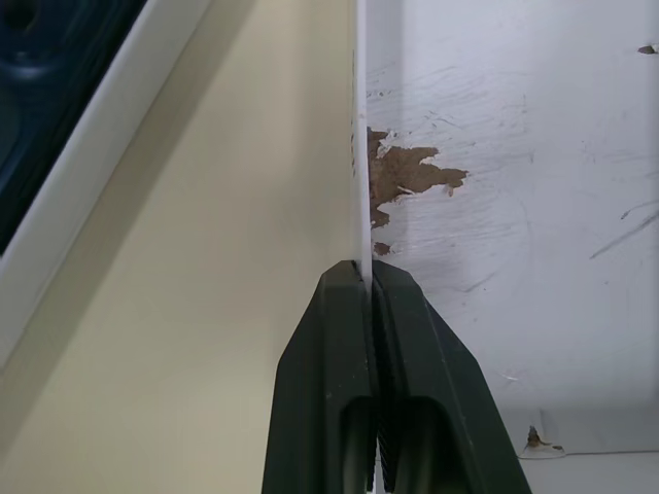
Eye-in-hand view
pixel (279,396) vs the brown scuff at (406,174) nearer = pixel (279,396)
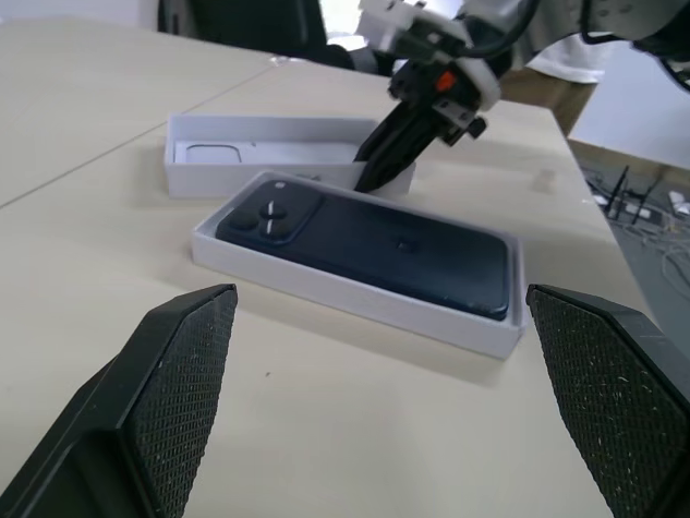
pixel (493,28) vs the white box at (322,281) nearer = white box at (322,281)
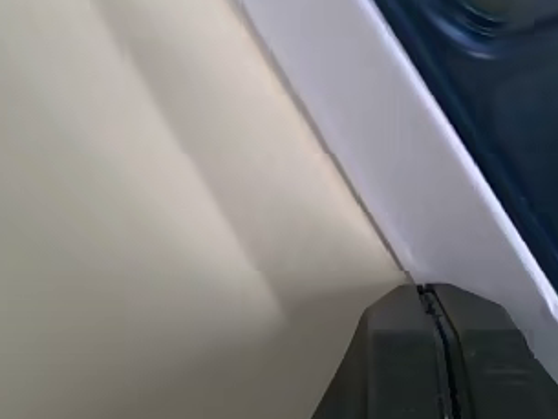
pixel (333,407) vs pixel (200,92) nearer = pixel (333,407)
